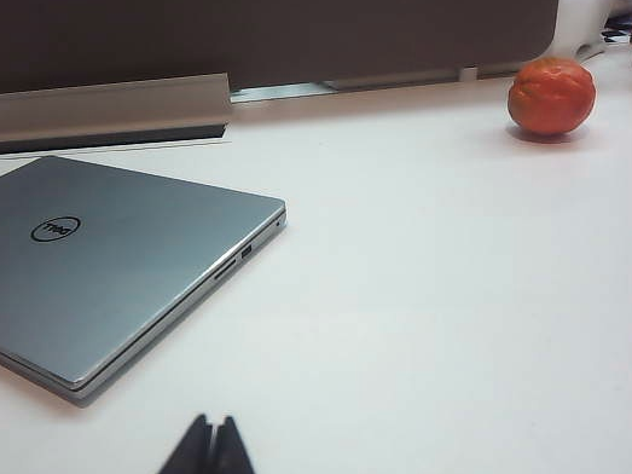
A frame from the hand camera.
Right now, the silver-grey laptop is 13 inches from the gripper tips.
